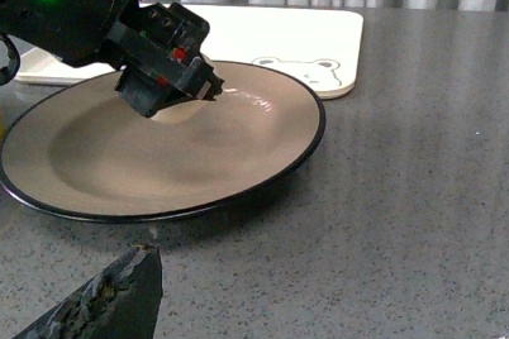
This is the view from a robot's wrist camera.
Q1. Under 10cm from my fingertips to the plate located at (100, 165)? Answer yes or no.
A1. No

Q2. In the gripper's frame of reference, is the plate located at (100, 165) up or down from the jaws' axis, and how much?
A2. Down 12.3cm

